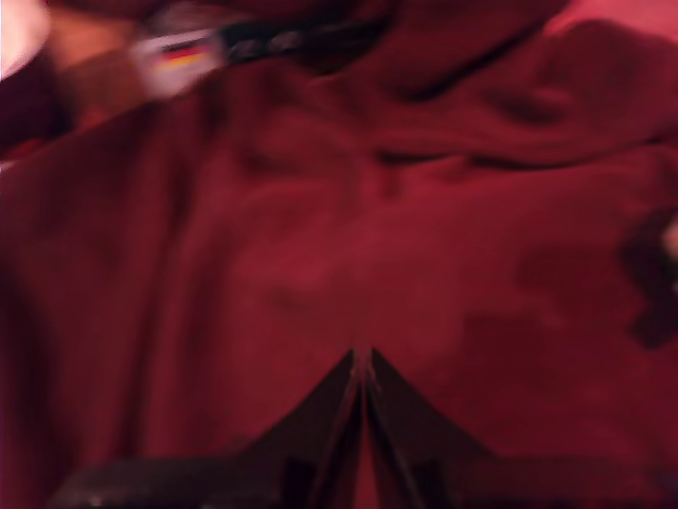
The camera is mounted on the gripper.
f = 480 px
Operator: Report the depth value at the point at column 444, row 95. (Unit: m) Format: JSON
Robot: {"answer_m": 0.314}
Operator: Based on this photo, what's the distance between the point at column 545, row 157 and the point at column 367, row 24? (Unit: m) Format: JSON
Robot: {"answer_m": 0.137}
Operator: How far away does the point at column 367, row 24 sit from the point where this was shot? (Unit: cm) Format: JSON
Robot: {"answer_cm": 29.3}
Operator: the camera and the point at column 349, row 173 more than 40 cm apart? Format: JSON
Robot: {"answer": false}
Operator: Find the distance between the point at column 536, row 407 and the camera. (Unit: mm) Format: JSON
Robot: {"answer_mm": 238}
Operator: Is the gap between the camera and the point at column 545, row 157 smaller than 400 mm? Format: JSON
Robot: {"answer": true}
